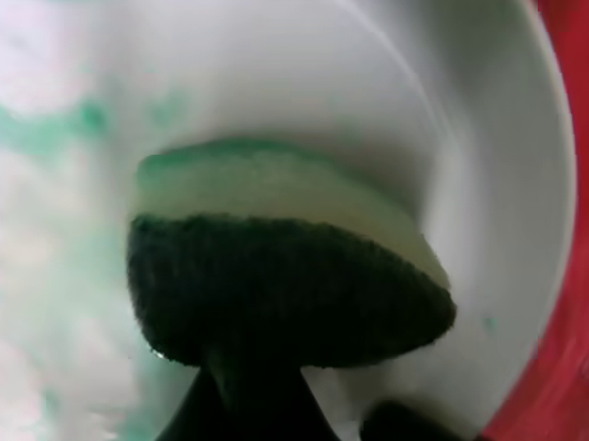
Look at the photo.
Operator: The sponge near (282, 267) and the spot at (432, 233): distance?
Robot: 4.9 centimetres
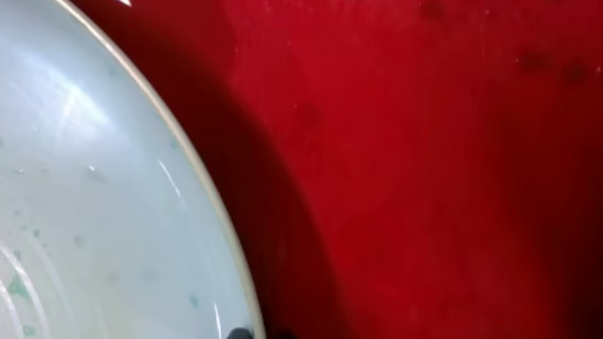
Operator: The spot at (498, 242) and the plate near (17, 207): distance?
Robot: 10.1 centimetres
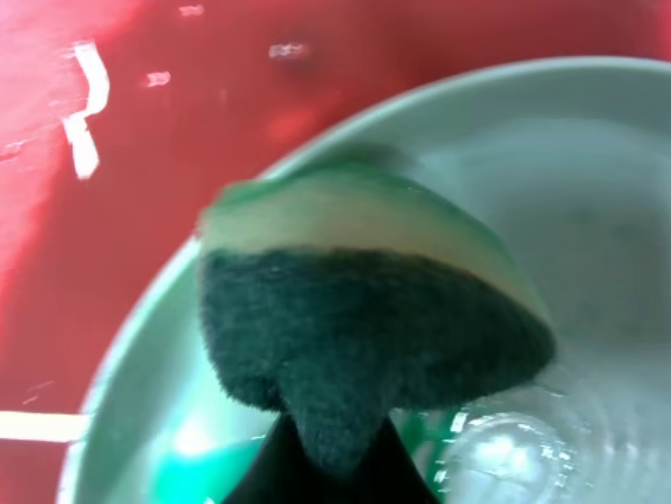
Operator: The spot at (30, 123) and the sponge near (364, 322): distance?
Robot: 6.8 centimetres
